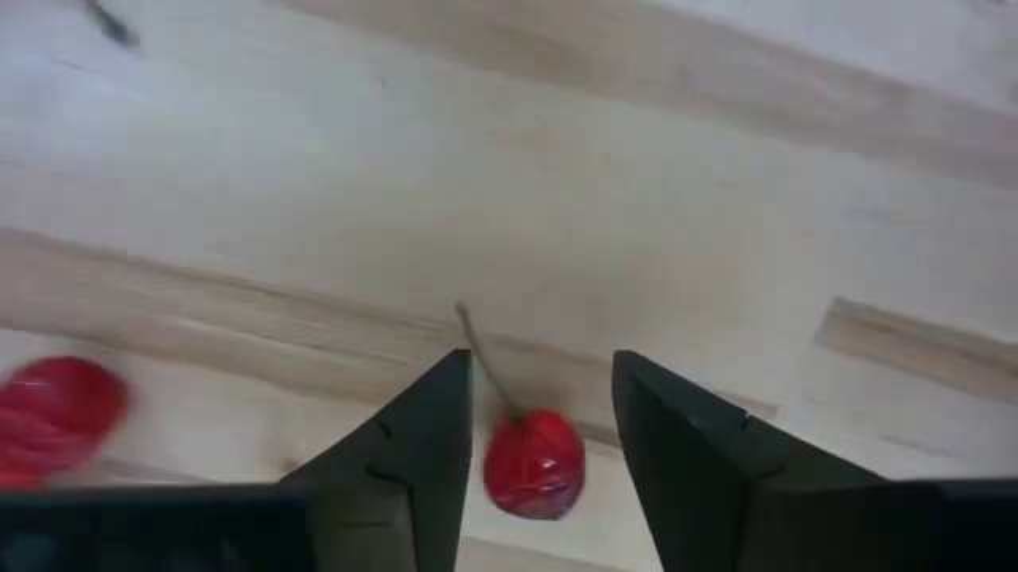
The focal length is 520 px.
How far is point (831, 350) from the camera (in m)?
0.119
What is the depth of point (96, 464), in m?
0.131
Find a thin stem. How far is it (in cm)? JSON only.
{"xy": [517, 412], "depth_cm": 12.5}
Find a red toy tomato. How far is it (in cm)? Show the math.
Location: (61, 394)
Opposite edges: (63, 356), (63, 469)
Span in pixels = 469 - 356 = 113 px
Physical span ≈ 2.4 cm
Depth = focal length * physical span / span in pixels = 520 * 2.4 / 113 = 11.0 cm
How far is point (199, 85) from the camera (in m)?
0.101
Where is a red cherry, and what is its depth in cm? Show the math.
Location: (535, 461)
Opposite edges: (534, 410), (534, 518)
Span in pixels = 518 - 410 = 108 px
Physical span ≈ 2.3 cm
Depth = focal length * physical span / span in pixels = 520 * 2.3 / 108 = 11.1 cm
